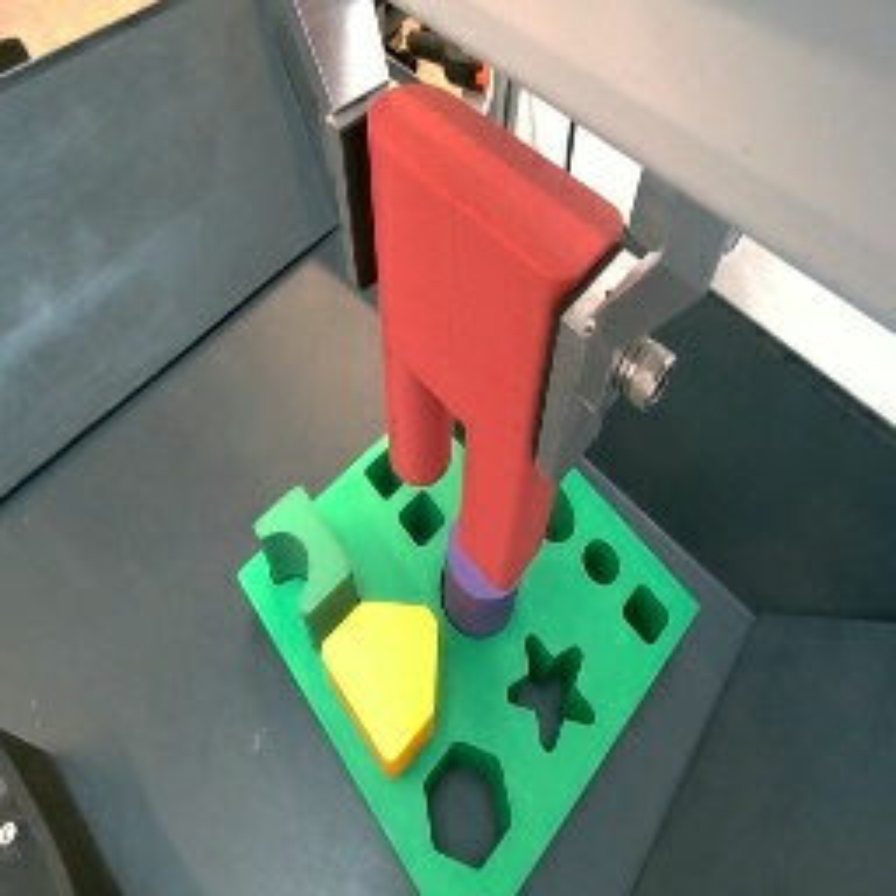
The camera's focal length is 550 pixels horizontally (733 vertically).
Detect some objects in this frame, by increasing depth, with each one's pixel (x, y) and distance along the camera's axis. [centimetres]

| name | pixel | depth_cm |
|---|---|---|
| yellow block | [383, 659] | 30.4 |
| purple cylinder | [474, 603] | 33.0 |
| green shape sorter board | [596, 603] | 37.6 |

